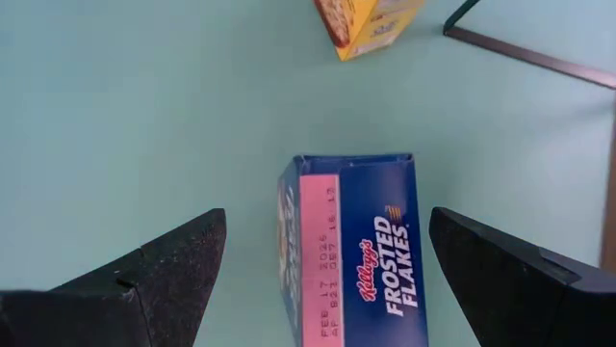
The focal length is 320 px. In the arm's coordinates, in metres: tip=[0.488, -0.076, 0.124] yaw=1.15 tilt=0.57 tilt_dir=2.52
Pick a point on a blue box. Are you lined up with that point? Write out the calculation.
Blue box: pixel (356, 252)
Spot straight below the gripper: (346, 224)
Gap right in the image ≈ 0.001 m
Gap up in the image ≈ -0.009 m
Image right, in the arm's axes = (cos(yaw), sin(yaw)) = (cos(1.15), sin(1.15)) = (0.408, 0.913)
Image up, in the arm's axes = (-sin(yaw), cos(yaw)) = (-0.913, 0.408)
Move = gap right × image right + gap up × image up = 0.001 × (0.408, 0.913) + (-0.009) × (-0.913, 0.408) = (0.009, -0.003) m
Target = tip + move = (0.488, -0.076) + (0.009, -0.003) = (0.497, -0.079) m
Distance to move = √(0.009² + (-0.003)²) = 0.009 m
Lined up (within 0.02 m)? 0.009 < 0.02, so yes
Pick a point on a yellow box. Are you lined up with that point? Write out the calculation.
Yellow box: pixel (369, 23)
Spot straight below the gripper: (346, 224)
Gap right in the image ≈ 0.028 m
Gap up in the image ≈ 0.121 m
Image right, in the arm's axes = (cos(yaw), sin(yaw)) = (cos(1.15), sin(1.15)) = (0.408, 0.913)
Image up, in the arm's axes = (-sin(yaw), cos(yaw)) = (-0.913, 0.408)
Move = gap right × image right + gap up × image up = 0.028 × (0.408, 0.913) + 0.121 × (-0.913, 0.408) = (-0.099, 0.075) m
Target = tip + move = (0.488, -0.076) + (-0.099, 0.075) = (0.389, -0.001) m
Distance to move = √((-0.099)² + 0.075²) = 0.124 m
Lined up (within 0.02 m)? 0.124 ≥ 0.02, so no
